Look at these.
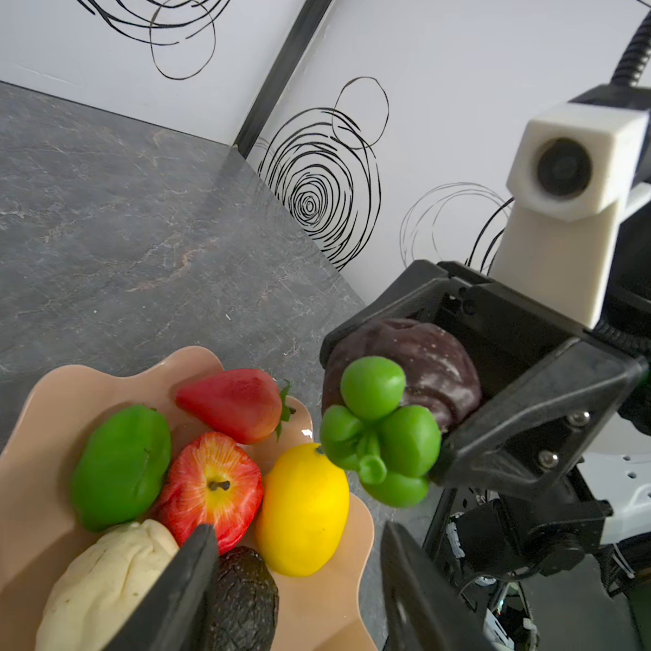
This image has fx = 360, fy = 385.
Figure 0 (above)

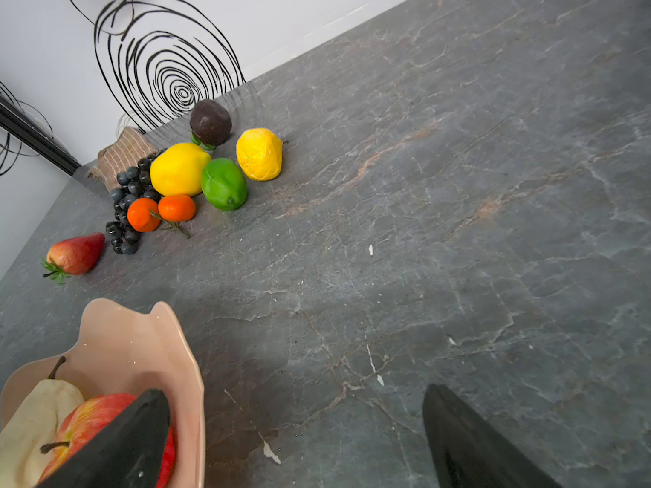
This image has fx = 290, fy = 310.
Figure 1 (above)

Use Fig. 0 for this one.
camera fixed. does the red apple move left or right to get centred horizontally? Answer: right
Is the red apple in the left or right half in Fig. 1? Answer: left
